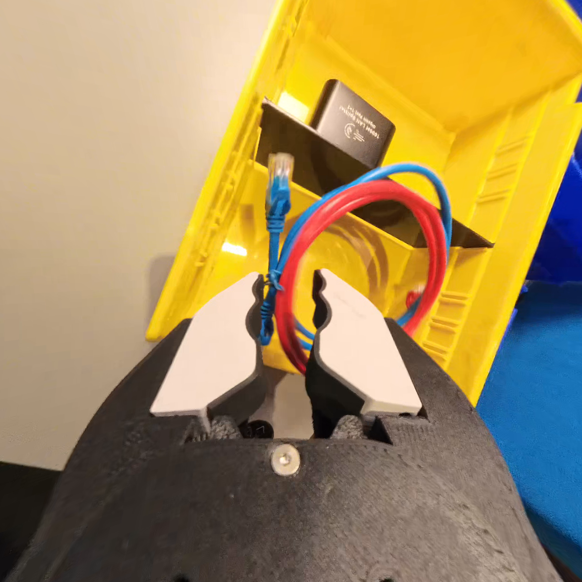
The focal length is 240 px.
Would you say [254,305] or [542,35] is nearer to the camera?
[254,305]

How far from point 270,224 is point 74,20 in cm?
20.6

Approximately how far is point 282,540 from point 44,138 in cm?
26.2

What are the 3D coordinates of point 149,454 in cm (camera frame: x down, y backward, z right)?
(3.6, -5.4, -3.1)

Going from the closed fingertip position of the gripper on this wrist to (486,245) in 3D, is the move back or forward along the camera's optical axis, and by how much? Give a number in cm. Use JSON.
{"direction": "forward", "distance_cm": 4.8}

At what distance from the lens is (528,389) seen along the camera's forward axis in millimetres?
373

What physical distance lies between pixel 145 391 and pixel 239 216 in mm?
167

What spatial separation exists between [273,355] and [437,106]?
0.284 metres

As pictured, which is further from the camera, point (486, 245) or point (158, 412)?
point (486, 245)

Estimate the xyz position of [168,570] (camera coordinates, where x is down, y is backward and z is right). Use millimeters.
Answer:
(43, -37, -19)

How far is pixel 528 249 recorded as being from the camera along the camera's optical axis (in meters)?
0.171

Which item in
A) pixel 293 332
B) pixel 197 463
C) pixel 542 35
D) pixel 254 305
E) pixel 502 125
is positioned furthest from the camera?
pixel 502 125

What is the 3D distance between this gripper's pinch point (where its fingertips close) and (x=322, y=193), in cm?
10.8

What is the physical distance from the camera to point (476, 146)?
23.4 centimetres

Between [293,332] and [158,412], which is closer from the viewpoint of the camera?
[158,412]

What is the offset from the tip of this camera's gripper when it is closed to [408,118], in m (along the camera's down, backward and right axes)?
(-0.164, -0.100, 0.119)

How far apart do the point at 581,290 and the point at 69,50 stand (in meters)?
0.692

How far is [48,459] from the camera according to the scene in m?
0.191

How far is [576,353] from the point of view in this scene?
1.172 ft

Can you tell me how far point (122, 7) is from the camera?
176 millimetres

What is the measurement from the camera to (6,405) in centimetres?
18.0

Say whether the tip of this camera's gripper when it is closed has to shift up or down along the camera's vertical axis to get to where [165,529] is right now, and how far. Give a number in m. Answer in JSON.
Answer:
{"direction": "down", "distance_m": 0.049}

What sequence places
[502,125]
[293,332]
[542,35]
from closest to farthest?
[293,332]
[542,35]
[502,125]

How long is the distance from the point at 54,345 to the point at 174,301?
0.145 metres

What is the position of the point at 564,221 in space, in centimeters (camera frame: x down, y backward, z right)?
(-7.9, -27.7, 31.0)

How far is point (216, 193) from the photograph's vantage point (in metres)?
0.117

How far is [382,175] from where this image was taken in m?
0.143
